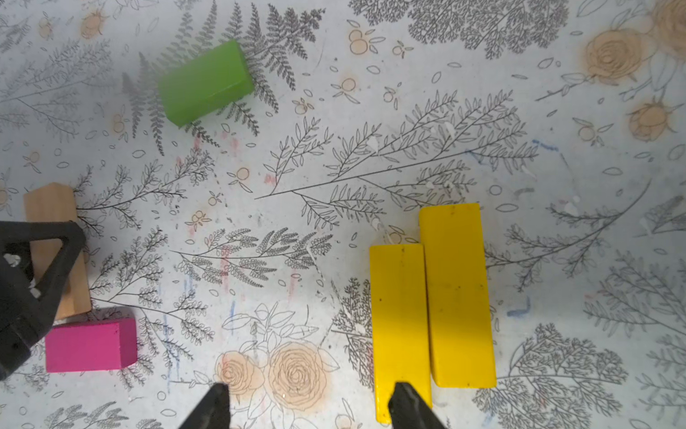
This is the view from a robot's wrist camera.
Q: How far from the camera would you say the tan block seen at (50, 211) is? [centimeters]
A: Approximately 19.5 cm.
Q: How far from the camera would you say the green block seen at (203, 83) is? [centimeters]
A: Approximately 19.4 cm.
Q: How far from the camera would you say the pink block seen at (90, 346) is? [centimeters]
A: Approximately 17.8 cm.
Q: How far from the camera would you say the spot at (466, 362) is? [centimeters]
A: Approximately 16.2 cm.
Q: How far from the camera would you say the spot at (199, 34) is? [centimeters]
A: Approximately 21.6 cm.
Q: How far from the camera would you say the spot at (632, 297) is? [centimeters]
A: Approximately 17.5 cm.
